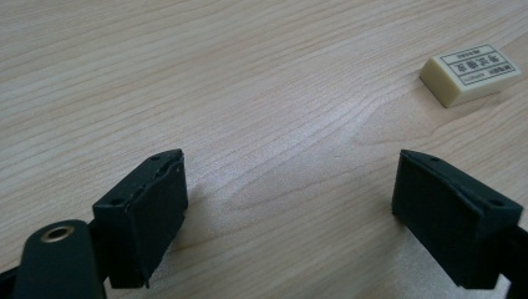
Prompt: The eraser — how wide is it in reality? (in cm)
Response: 2.3 cm

